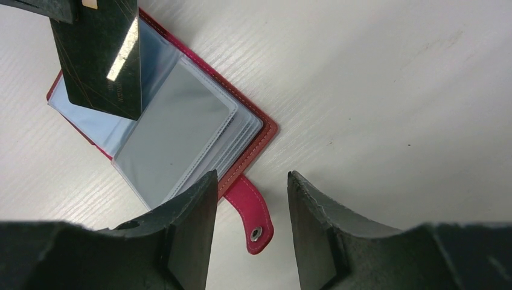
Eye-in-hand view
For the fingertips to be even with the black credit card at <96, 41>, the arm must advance 6 centimetres.
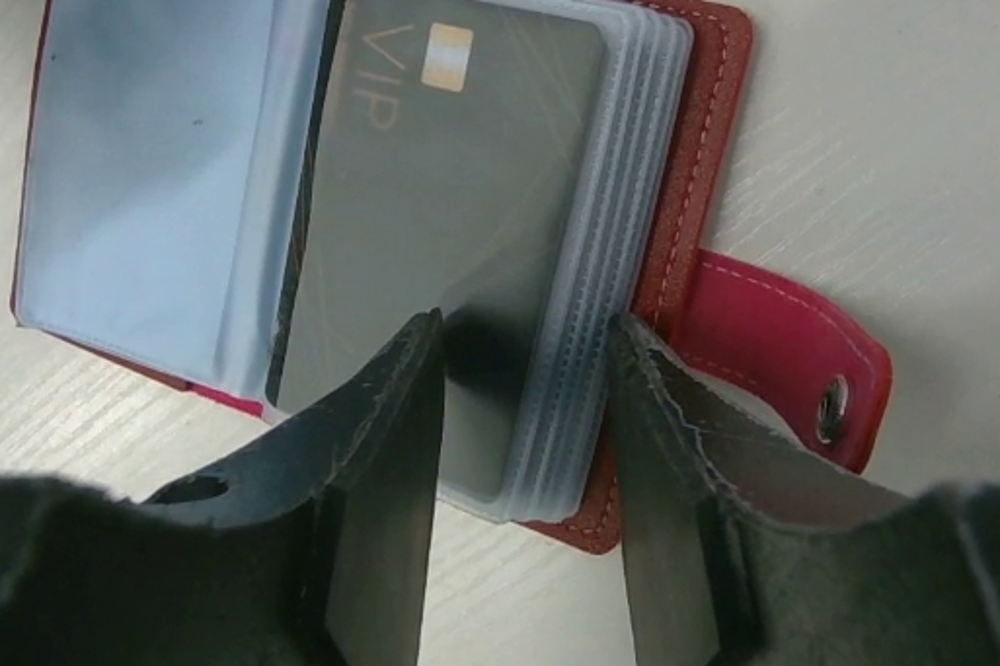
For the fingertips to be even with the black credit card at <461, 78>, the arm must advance 3 centimetres.
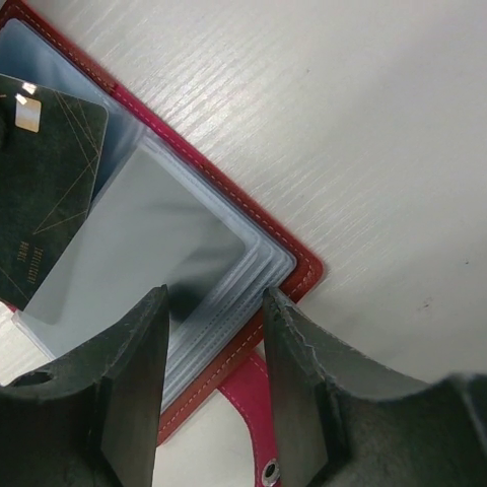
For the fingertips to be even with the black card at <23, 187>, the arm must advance 4 centimetres.
